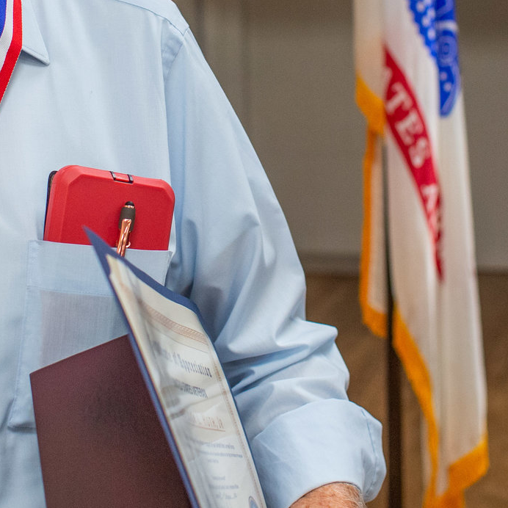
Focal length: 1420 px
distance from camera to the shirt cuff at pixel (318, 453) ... 86.2 cm
